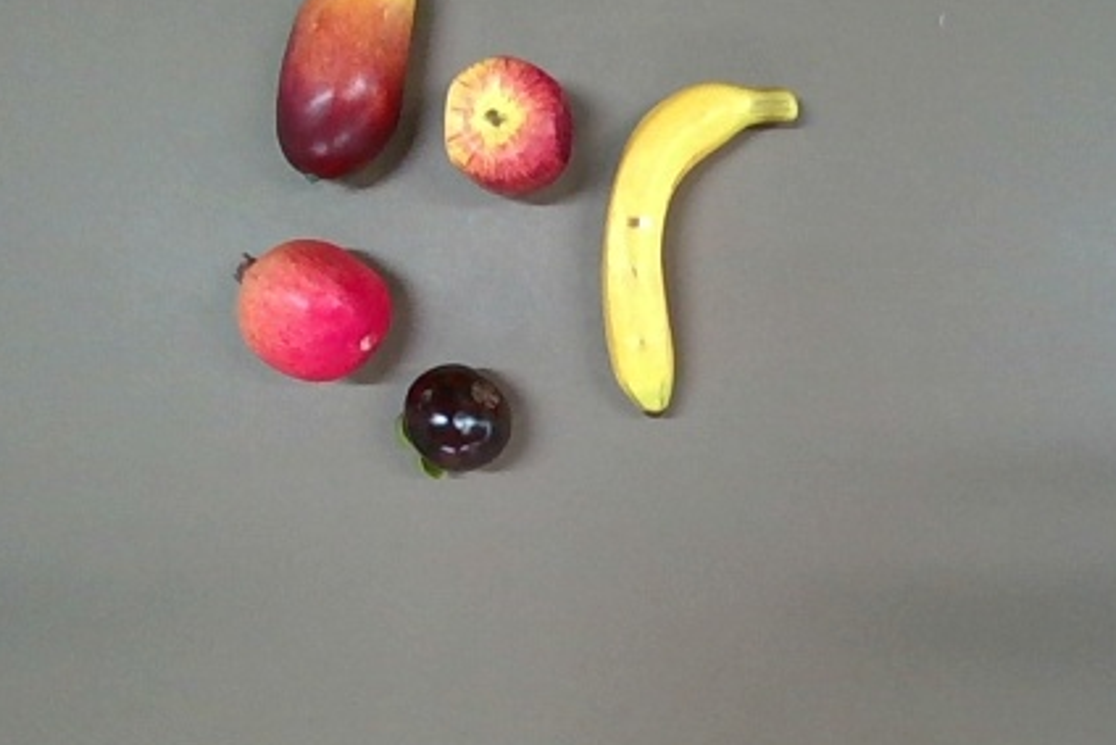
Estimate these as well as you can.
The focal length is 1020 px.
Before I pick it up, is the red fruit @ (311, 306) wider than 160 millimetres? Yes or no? No.
